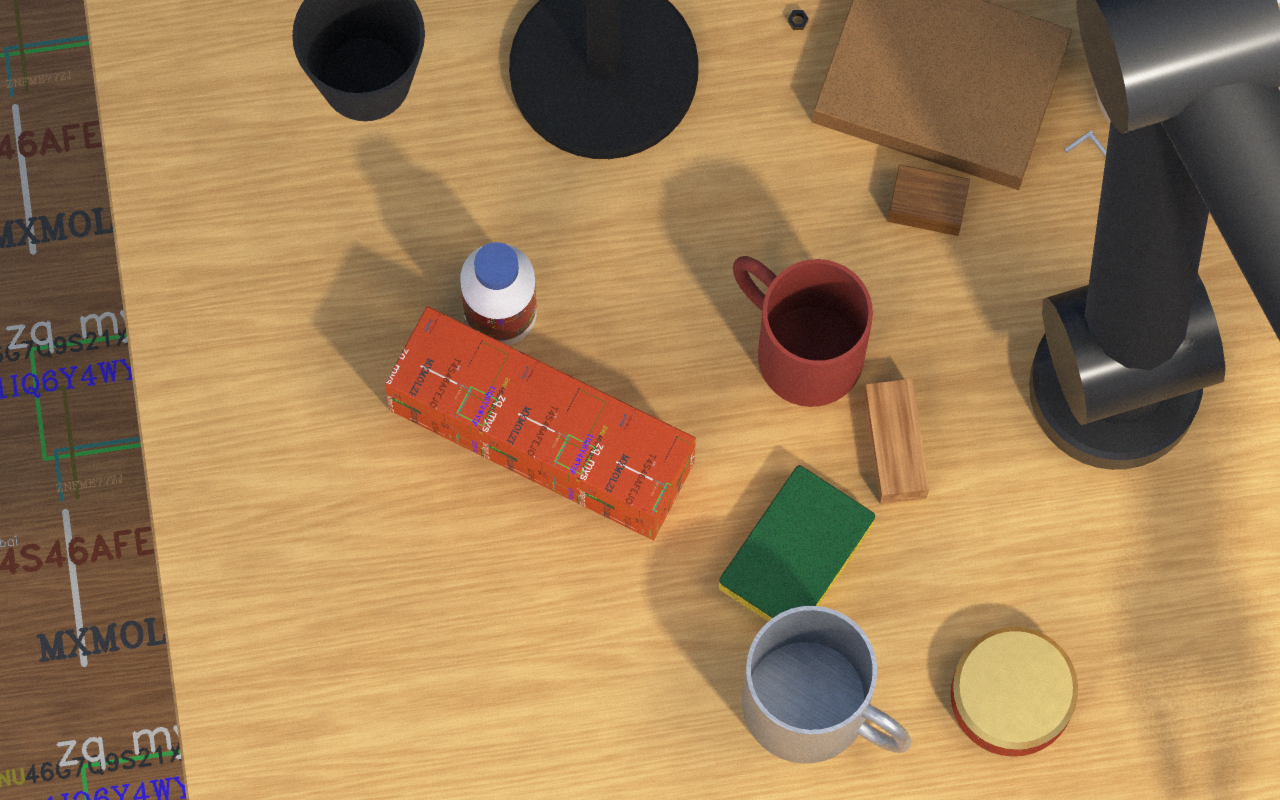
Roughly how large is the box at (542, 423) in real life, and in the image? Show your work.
Actual span ≈ 21.2 cm
Opposite edges: (401, 354), (679, 491)
Span in pixels = √((679 − 401)² + (491 − 354)²) = 310 px
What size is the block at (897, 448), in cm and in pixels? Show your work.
Actual span ≈ 8.4 cm
Opposite edges: (887, 382), (905, 500)
Span in pixels = √((905 − 887)² + (500 − 382)²) = 119 px
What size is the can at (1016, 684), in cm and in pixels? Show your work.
Actual span ≈ 8.9 cm
Opposite edges: (985, 749), (1042, 633)
Span in pixels = √((1042 − 985)² + (749 − 633)²) = 129 px
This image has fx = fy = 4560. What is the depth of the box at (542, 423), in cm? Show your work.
Depth = focal length × actual span / span in pixels = 4560 × 21.2 / 310 = 311.8 cm
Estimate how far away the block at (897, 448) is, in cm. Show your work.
Depth = focal length × actual span / span in pixels = 4560 × 8.4 / 119 = 321.9 cm
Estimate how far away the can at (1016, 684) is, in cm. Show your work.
Depth = focal length × actual span / span in pixels = 4560 × 8.9 / 129 = 314.6 cm
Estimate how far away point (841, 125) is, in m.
3.22
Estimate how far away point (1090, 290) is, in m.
2.98
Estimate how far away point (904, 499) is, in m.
3.16
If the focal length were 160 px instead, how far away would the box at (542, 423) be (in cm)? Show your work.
Depth = focal length × actual span / span in pixels = 160 × 21.2 / 310 = 10.9 cm
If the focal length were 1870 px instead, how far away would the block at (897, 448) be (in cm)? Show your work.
Depth = focal length × actual span / span in pixels = 1870 × 8.4 / 119 = 132.0 cm
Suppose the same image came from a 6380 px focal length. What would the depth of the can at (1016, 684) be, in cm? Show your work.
Depth = focal length × actual span / span in pixels = 6380 × 8.9 / 129 = 440.2 cm
